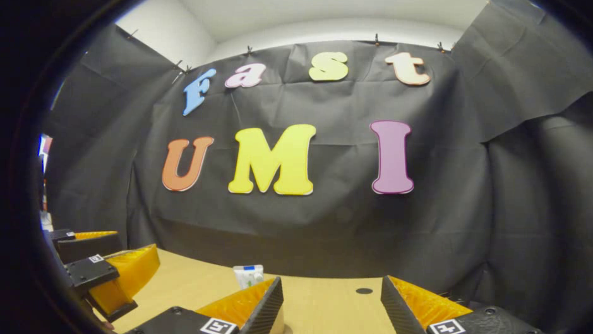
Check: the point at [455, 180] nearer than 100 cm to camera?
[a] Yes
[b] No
a
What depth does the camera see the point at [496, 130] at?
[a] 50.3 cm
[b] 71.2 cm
a
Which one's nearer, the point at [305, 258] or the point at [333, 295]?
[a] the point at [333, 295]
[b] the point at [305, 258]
a
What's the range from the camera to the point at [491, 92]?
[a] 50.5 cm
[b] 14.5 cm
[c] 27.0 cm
a
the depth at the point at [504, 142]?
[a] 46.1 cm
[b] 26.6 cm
a
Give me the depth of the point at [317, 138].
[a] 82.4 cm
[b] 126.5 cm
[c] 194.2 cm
a
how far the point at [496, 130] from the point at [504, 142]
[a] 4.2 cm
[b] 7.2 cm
b
